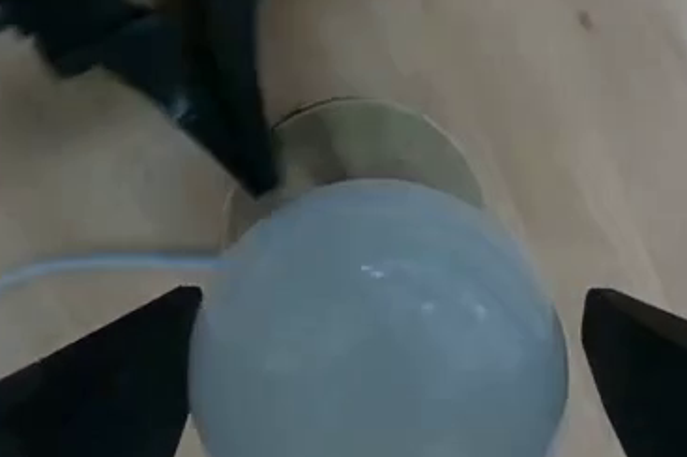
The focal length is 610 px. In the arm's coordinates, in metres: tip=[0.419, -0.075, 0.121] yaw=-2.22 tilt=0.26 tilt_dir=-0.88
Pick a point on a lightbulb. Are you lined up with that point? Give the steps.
Lightbulb: pixel (377, 336)
Going straight down, the gripper lands at: (395, 303)
Gap right in the image ≈ -0.006 m
Gap up in the image ≈ 0.000 m
Image right, in the arm's axes = (cos(yaw), sin(yaw)) = (cos(-2.22), sin(-2.22)) = (-0.605, -0.797)
Image up, in the arm's axes = (-sin(yaw), cos(yaw)) = (0.797, -0.605)
Move = gap right · image right + gap up · image up = -0.006 · (-0.605, -0.797) + 0.000 · (0.797, -0.605) = (0.004, 0.005) m
Goal = tip + move = (0.419, -0.075) + (0.004, 0.005) = (0.423, -0.070) m
Length of the move = √(0.004² + 0.005²) = 0.006 m
Lined up (within 0.02 m)? 0.006 < 0.02, so yes
